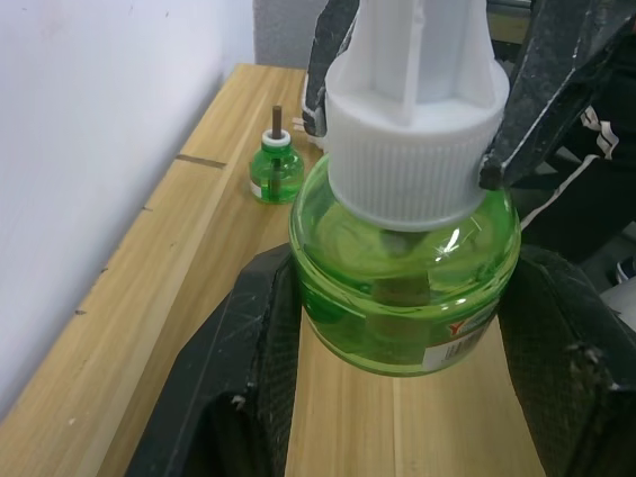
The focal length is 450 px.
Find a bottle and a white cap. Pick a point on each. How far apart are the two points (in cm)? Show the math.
Bottle: pixel (276, 165), depth ≈ 34.7 cm
White cap: pixel (419, 89), depth ≈ 5.6 cm
Gap across the image ≈ 7.5 cm
Depth gap = 34.7 − 5.6 = 29.1 cm
Total distance = √(gap across the image² + depth gap²) = √(7.5² + 29.1²) = 30.1 cm
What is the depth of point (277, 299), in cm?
7.3
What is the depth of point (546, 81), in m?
0.064
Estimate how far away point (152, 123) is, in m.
0.373
